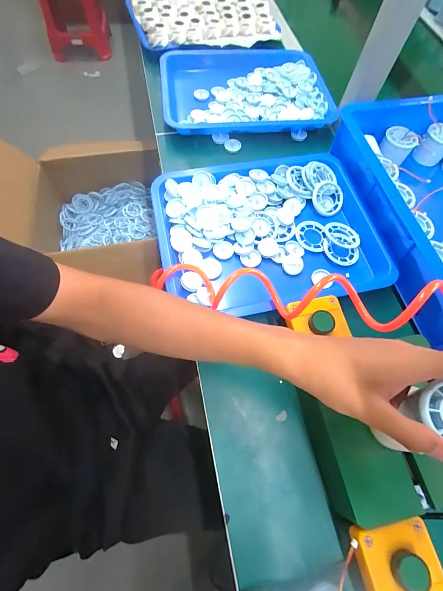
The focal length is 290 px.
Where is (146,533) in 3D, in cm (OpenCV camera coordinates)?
(-12.1, 38.4, 48.7)

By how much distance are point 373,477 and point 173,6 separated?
40.62 inches

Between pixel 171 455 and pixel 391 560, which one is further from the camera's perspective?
pixel 171 455

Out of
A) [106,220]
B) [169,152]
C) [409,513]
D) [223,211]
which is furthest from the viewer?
[106,220]

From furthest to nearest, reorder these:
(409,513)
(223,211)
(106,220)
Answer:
(106,220) > (223,211) > (409,513)

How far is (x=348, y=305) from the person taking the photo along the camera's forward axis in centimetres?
39.2

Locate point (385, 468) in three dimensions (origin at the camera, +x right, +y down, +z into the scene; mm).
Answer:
(162, 170, 294)

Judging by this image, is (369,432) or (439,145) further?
(439,145)

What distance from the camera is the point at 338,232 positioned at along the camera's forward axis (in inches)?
18.27

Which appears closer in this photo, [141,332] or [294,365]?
[294,365]

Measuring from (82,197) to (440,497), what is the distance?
121.1cm

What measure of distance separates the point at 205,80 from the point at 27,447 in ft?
2.452

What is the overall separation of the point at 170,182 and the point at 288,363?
1.125ft

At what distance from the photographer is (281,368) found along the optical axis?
260 millimetres

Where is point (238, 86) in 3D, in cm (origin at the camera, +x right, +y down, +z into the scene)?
(3.6, -44.3, 60.0)

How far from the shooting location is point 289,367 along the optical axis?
0.256 m

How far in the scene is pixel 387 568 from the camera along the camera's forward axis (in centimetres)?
26.6

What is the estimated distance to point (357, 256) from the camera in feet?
1.478

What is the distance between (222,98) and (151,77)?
191mm

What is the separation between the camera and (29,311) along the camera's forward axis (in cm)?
27.1

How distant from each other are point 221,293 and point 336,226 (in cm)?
24.4

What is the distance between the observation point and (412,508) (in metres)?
0.284

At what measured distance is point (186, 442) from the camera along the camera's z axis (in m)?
0.545
